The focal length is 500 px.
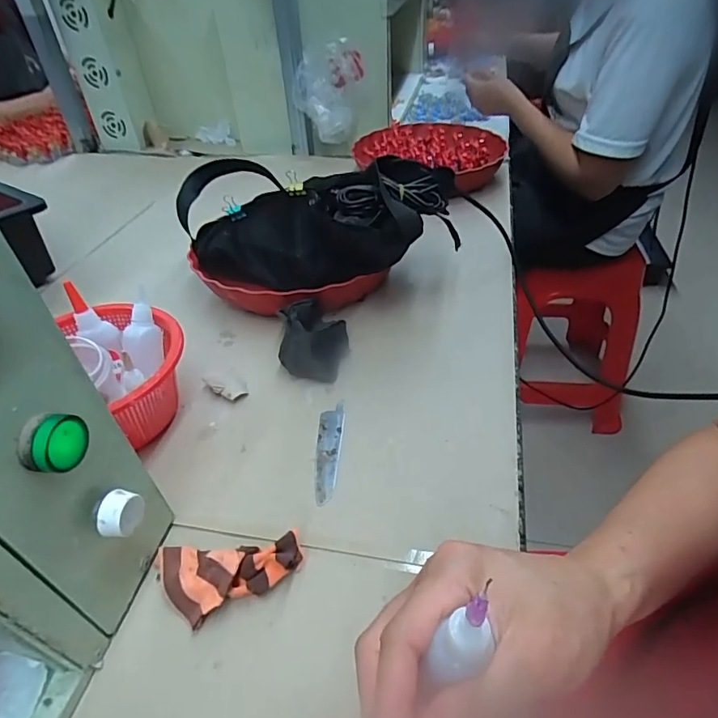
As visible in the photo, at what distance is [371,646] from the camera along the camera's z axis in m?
0.209

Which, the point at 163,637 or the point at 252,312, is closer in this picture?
the point at 163,637

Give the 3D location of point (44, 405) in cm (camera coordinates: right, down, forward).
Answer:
(-15.2, 2.3, 24.3)

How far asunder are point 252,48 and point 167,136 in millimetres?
246

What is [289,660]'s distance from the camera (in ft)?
0.961

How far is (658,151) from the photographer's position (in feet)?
2.709

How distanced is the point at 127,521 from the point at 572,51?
938 mm

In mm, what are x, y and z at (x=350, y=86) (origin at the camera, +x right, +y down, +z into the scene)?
(-14, -447, 821)

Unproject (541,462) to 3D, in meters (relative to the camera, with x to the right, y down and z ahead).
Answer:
(0.476, 0.271, 1.281)

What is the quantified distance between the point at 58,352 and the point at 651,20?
2.791 feet

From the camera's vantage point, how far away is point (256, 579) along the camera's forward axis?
0.315 metres

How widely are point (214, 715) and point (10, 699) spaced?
0.358 ft

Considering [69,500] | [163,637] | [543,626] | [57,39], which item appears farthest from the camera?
[57,39]

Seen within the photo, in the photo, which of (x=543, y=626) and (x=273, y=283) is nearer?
(x=543, y=626)

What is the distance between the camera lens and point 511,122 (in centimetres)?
95.8

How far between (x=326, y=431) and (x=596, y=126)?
2.184 ft

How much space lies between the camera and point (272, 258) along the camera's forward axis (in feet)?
1.815

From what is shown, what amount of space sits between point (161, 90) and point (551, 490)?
131.3 cm

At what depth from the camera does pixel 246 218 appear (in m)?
0.567

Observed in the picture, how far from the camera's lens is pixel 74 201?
959 mm

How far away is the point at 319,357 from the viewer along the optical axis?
1.535 feet

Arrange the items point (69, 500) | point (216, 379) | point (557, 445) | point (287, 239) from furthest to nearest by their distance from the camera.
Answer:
1. point (557, 445)
2. point (287, 239)
3. point (216, 379)
4. point (69, 500)

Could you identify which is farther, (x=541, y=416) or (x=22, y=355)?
(x=541, y=416)
